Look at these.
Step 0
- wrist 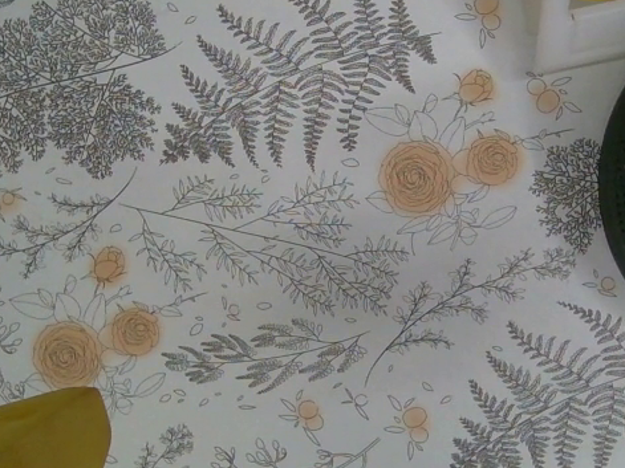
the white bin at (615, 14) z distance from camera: 21.7 cm
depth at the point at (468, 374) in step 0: 27.4 cm
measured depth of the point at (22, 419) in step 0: 8.4 cm
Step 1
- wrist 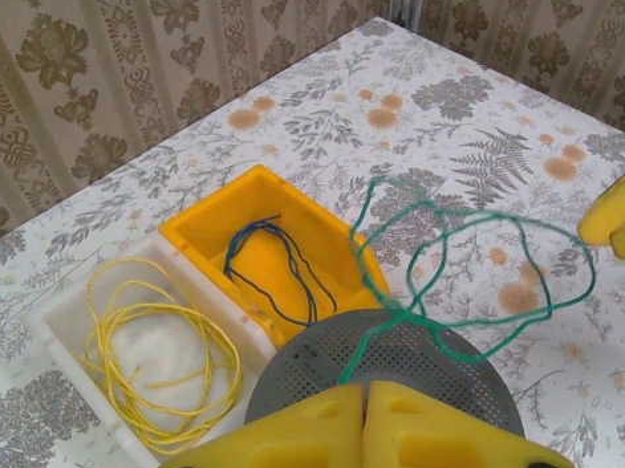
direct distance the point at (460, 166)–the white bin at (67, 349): 46.2 cm
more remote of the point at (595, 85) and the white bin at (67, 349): the point at (595, 85)
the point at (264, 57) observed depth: 70.9 cm
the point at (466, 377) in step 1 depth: 38.8 cm
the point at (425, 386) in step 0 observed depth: 27.7 cm
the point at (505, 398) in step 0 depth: 27.2 cm
